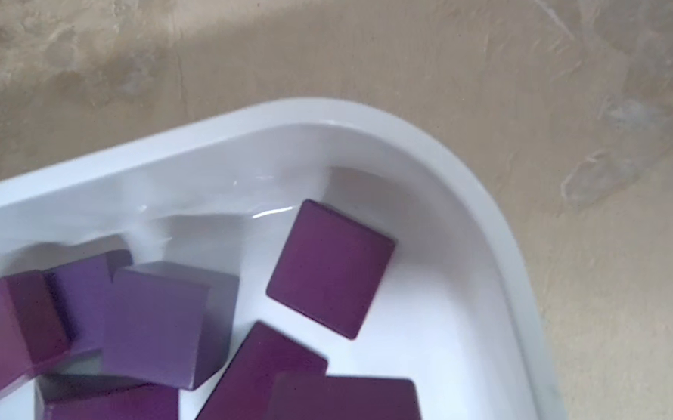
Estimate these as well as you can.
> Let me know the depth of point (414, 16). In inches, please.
About 7.0 in
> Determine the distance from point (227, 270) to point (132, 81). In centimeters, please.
About 7.5 cm
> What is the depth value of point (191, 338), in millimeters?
About 154 mm
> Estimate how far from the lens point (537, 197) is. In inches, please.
About 6.7 in
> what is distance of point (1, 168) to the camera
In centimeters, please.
About 20.0 cm
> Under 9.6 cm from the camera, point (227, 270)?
No
